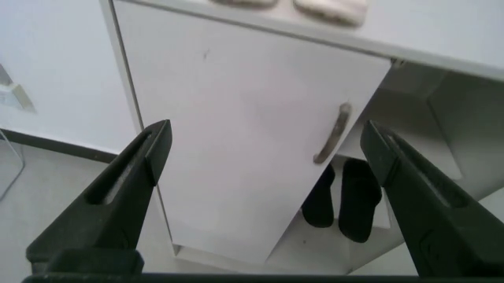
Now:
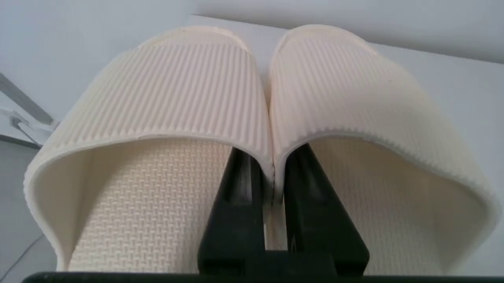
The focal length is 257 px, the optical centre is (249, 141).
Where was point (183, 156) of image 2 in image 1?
out of view
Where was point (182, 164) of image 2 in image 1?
out of view
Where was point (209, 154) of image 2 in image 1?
out of view
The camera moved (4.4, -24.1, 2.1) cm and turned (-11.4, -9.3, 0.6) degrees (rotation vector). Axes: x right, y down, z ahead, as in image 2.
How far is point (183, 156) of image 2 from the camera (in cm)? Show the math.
Same point in image 1: out of view, so can't triangulate
Depth ≈ 24.5 cm
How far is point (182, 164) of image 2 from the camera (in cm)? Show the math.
Same point in image 1: out of view, so can't triangulate
Depth ≈ 24.1 cm
